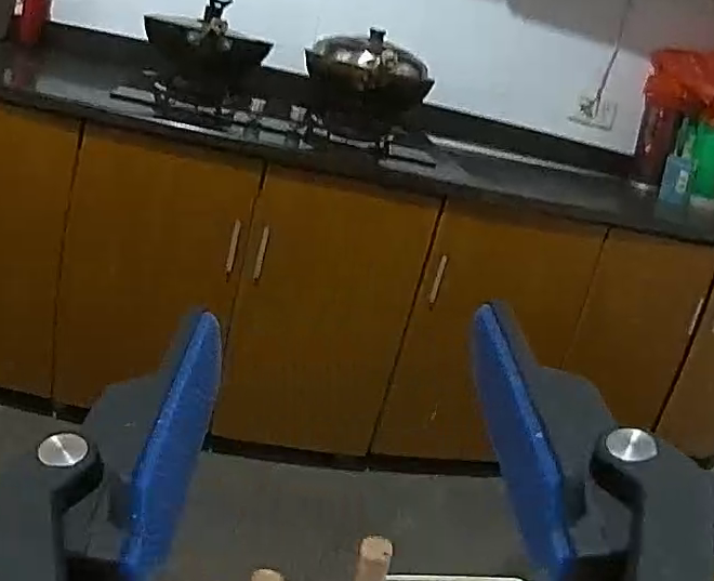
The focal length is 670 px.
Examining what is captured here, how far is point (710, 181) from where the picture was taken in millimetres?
1873

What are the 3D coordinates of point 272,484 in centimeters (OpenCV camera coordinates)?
(-19.5, 46.2, 152.6)

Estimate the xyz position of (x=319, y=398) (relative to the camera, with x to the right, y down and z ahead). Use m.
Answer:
(-0.085, 0.254, 1.549)

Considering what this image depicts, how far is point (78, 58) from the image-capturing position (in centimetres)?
159.6

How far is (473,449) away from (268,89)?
3.534 ft

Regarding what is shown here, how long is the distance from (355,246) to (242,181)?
0.273 metres

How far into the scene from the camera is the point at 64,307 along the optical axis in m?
1.365

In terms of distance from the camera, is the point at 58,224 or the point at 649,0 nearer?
the point at 58,224

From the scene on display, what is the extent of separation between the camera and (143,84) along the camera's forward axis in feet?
4.920

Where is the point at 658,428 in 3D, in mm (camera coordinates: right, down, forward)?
(854, 431, 1766)

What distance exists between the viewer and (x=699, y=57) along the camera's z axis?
1858mm

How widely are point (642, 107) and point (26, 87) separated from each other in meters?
1.815

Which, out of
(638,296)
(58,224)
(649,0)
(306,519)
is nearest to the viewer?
(58,224)

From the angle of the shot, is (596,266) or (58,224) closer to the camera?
(58,224)

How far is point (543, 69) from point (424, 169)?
0.756 metres

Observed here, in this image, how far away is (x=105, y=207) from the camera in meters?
1.293

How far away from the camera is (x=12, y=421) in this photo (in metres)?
1.419

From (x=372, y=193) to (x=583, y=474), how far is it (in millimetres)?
1302

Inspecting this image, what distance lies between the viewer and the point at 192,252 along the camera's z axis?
1359 millimetres

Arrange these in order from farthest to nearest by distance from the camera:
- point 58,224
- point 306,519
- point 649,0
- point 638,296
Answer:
point 649,0, point 638,296, point 306,519, point 58,224

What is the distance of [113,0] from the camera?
163.5cm

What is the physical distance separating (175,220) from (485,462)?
1024 millimetres

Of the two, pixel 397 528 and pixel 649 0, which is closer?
pixel 397 528
